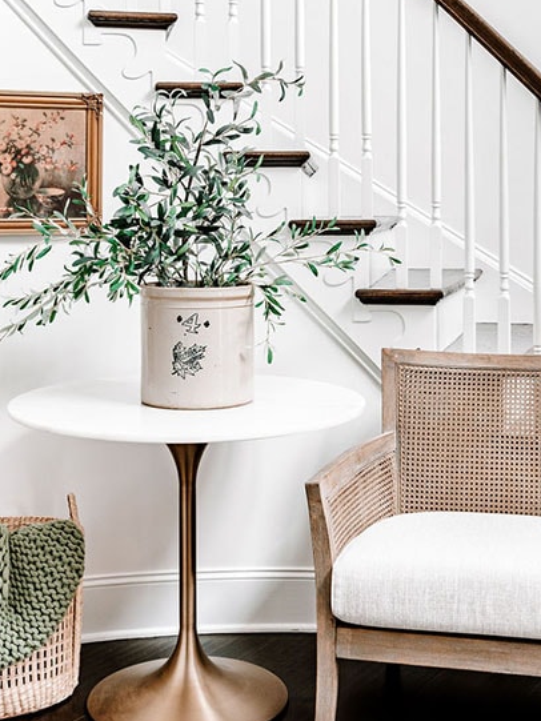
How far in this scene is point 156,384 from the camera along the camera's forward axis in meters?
2.52

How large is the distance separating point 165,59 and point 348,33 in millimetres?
1181

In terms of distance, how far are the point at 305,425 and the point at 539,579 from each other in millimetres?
561

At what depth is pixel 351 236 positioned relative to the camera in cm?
300

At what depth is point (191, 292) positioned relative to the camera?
2.46 m

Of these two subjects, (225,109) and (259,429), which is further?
(225,109)

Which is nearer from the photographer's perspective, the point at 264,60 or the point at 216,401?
the point at 216,401

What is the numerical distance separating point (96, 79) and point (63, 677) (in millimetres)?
1510

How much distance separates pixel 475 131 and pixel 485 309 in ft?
2.15

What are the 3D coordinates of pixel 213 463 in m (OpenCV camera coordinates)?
(-0.16, 0.28, 3.14)

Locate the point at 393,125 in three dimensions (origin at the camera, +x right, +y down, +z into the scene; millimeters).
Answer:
(433, -824, 3895)

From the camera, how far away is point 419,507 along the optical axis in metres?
2.81

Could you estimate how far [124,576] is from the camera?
3148 millimetres

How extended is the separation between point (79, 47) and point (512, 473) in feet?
5.11

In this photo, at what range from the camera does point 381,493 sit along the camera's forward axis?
2737 millimetres

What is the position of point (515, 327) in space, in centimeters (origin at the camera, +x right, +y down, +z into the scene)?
(78, -11, 358)

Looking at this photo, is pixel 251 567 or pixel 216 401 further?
pixel 251 567

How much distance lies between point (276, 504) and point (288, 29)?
66.5 inches

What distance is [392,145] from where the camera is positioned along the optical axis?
3.93 meters

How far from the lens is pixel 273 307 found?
2.62 metres

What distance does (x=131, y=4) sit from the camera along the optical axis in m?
2.95
